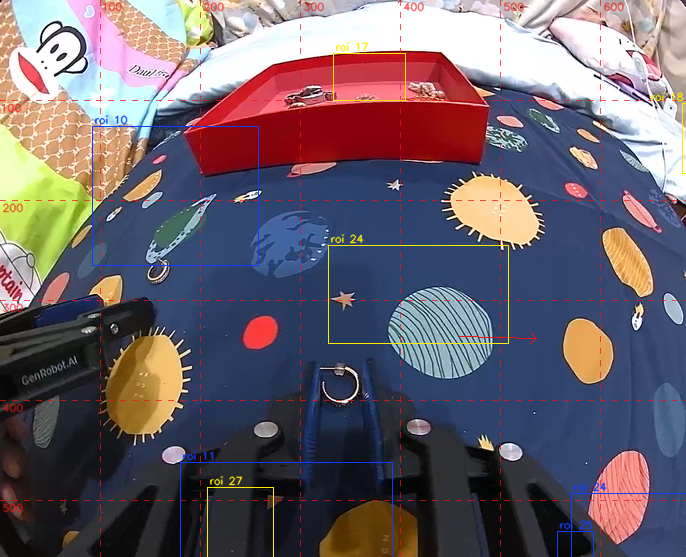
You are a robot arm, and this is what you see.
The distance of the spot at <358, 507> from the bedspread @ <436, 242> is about 13.8 cm.
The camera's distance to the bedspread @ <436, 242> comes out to 16.4 cm.
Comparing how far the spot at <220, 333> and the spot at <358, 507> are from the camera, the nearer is the spot at <358, 507>.
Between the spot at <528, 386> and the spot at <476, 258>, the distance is 7.4 cm.
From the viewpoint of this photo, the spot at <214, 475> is 6.0 cm away.
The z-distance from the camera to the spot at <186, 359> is 13.9 cm.
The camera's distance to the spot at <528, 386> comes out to 10.8 cm.
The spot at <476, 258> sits 15.4 cm from the camera.
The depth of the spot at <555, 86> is 29.3 cm.
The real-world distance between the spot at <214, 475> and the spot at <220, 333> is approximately 9.4 cm.
